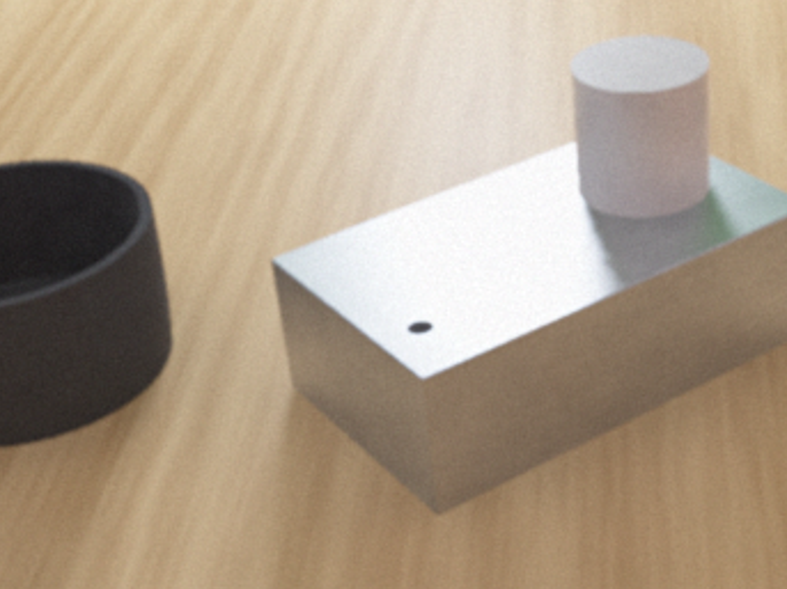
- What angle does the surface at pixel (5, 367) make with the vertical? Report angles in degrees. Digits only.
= 2
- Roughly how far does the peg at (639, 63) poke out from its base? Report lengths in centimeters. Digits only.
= 4.1
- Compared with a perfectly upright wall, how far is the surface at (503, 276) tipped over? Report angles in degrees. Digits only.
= 90
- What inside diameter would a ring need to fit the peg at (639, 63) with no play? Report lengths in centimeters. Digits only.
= 4.1
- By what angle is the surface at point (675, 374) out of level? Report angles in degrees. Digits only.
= 90
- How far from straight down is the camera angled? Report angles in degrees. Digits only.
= 59
